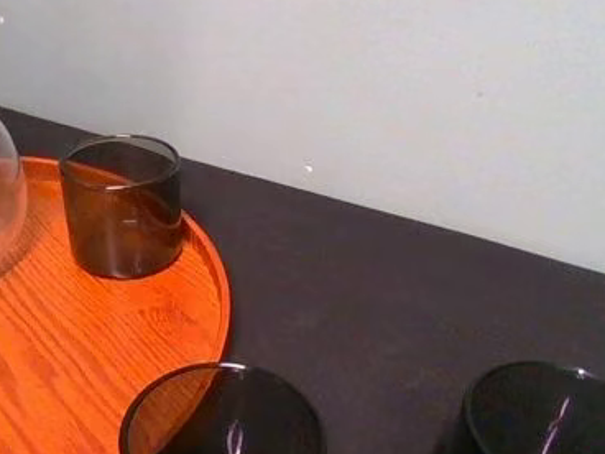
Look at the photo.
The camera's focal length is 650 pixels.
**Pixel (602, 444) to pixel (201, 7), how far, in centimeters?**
36.6

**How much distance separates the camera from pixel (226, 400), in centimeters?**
23.2

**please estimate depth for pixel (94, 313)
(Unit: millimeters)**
327

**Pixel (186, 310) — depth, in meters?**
0.335

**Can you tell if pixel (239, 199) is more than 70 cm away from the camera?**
nope

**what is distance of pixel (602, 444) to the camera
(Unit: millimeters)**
237

